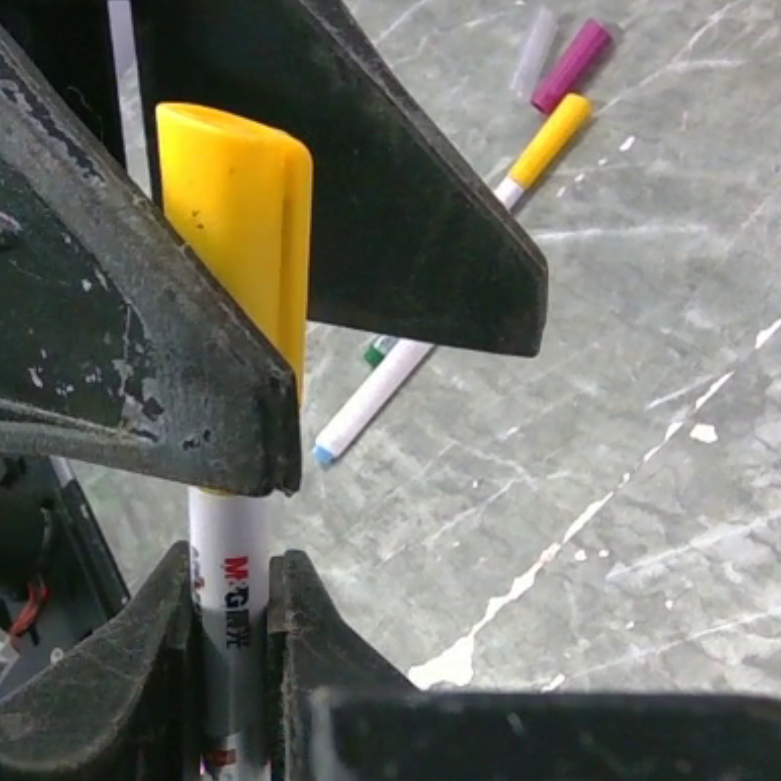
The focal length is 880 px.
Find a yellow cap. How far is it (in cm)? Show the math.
Position in the image: (571, 112)
Opposite edges: (516, 183), (583, 97)
Size in the image = √((583 − 516)² + (183 − 97)²) = 109 px
Real size ≈ 4.3 cm
Distance from the camera = focal length × real size / size in the image = 880 × 4.3 / 109 = 34.7 cm
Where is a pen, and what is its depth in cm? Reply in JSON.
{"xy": [231, 166], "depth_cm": 9.2}
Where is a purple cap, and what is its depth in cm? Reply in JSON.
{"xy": [589, 41], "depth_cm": 36.6}
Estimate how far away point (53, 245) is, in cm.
8.8
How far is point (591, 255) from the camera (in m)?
0.351
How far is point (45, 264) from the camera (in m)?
0.090
